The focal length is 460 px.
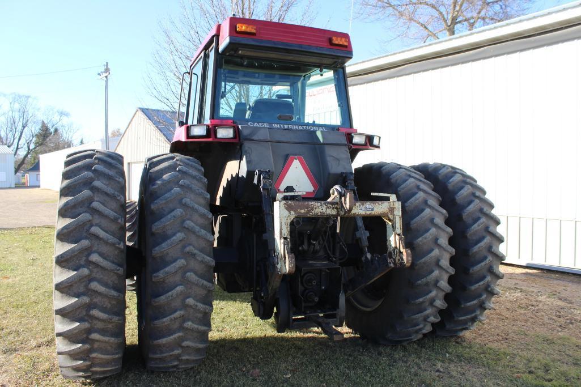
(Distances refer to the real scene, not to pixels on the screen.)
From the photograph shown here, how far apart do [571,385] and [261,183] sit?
292 cm

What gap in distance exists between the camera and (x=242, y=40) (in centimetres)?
419

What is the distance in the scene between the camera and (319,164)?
419 cm

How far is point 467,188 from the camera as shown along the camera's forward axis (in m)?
4.39

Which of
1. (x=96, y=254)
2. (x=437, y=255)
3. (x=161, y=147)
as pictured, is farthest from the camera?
(x=161, y=147)

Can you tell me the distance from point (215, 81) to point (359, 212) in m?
1.97

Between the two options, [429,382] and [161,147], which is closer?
[429,382]

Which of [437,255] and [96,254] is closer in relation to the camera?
[96,254]

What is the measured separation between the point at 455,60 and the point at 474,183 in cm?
585

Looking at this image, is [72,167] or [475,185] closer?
[72,167]

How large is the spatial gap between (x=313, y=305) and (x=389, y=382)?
83 cm

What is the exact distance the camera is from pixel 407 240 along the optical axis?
3.87 m

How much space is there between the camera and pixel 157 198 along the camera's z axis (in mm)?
3367

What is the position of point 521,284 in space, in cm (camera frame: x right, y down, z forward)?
(358, 141, 720)

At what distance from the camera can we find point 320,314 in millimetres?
3799

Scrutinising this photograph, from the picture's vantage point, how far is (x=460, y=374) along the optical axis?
12.5ft

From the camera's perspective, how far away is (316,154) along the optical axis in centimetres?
422

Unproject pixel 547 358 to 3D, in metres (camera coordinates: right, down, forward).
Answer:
(2.32, 1.50, 4.20)

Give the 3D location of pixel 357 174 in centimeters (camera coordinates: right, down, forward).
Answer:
(70, -19, 482)

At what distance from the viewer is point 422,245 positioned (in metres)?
3.81

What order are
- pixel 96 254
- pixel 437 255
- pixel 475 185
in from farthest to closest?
pixel 475 185, pixel 437 255, pixel 96 254

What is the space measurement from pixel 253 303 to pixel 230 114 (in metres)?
1.81

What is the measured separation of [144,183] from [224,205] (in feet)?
2.90
